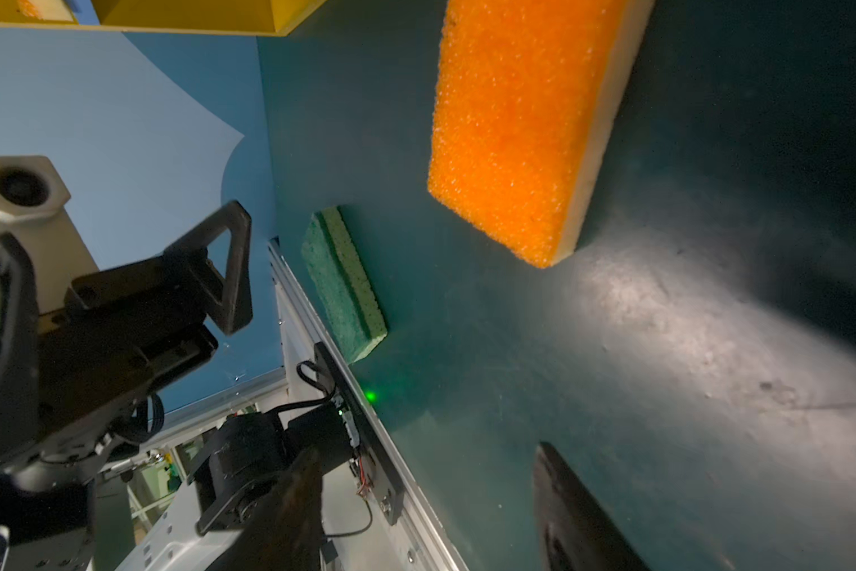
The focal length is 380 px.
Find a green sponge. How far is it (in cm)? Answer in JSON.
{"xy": [332, 259], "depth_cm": 31.2}
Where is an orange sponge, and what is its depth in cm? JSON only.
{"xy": [549, 8], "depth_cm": 10.9}
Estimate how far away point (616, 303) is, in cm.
13.5
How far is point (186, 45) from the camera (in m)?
0.443
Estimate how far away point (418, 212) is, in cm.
22.8
